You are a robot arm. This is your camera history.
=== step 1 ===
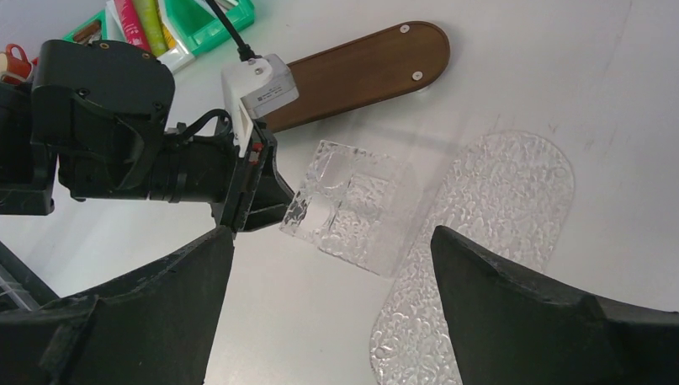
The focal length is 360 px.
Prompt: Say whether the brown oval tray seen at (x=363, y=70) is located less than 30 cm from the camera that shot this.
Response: No

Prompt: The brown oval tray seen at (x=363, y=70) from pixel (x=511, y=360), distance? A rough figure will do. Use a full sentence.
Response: The real-world distance between the brown oval tray seen at (x=363, y=70) and pixel (x=511, y=360) is approximately 41 cm.

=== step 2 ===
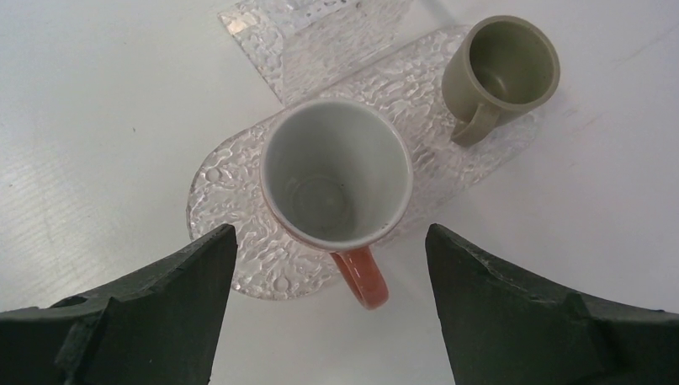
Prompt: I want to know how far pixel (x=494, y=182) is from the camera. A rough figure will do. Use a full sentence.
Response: The camera sees pixel (x=494, y=182) at a depth of 27 cm.

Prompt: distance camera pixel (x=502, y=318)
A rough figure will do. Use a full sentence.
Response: The range from the camera to pixel (x=502, y=318) is 8 cm.

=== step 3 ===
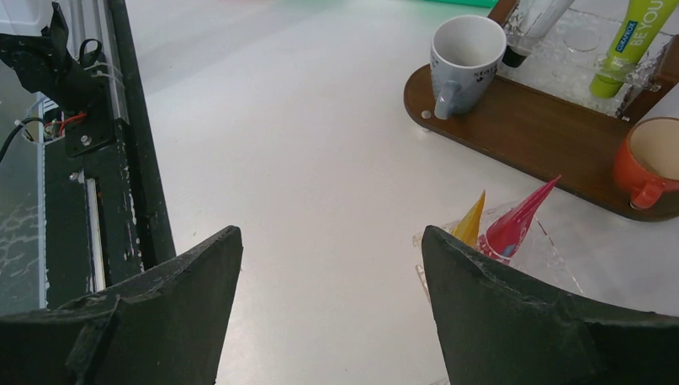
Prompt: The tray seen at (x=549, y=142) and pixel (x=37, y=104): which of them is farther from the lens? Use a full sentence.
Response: When the tray seen at (x=549, y=142) and pixel (x=37, y=104) are compared by camera distance, the farther is pixel (x=37, y=104).

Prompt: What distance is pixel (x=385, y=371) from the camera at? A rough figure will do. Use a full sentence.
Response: The camera depth at pixel (x=385, y=371) is 34 cm.

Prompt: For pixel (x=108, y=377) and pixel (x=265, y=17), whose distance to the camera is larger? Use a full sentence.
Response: Measured from the camera, the farther of pixel (x=108, y=377) and pixel (x=265, y=17) is pixel (x=265, y=17).

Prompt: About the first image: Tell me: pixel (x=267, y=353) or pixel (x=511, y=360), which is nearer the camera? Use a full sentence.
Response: Pixel (x=267, y=353) and pixel (x=511, y=360) differ in depth, and the closer of them is pixel (x=511, y=360).

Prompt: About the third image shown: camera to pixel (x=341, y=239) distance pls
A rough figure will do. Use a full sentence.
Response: The camera sees pixel (x=341, y=239) at a depth of 40 cm.

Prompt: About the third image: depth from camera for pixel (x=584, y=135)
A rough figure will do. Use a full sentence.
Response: The z-distance from the camera to pixel (x=584, y=135) is 38 cm.

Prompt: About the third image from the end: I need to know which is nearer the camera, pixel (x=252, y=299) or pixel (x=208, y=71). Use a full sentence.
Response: Of the two, pixel (x=252, y=299) and pixel (x=208, y=71), the one nearest the camera is pixel (x=252, y=299).

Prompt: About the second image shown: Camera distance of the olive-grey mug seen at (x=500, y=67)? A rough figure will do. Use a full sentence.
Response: The distance between the lens and the olive-grey mug seen at (x=500, y=67) is 26 cm.

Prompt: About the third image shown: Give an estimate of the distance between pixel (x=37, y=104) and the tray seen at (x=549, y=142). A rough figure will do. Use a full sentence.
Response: Pixel (x=37, y=104) and the tray seen at (x=549, y=142) sit about 72 cm from each other.

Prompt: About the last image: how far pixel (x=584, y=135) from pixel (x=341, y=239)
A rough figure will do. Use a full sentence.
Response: In the real scene, pixel (x=584, y=135) and pixel (x=341, y=239) are separated by 28 cm, point to point.

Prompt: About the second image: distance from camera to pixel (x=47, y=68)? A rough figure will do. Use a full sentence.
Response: The picture puts pixel (x=47, y=68) at a depth of 24 cm.

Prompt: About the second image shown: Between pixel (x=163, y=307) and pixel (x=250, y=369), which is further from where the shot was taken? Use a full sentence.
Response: Given pixel (x=250, y=369) and pixel (x=163, y=307), the farther one from the lens is pixel (x=250, y=369).

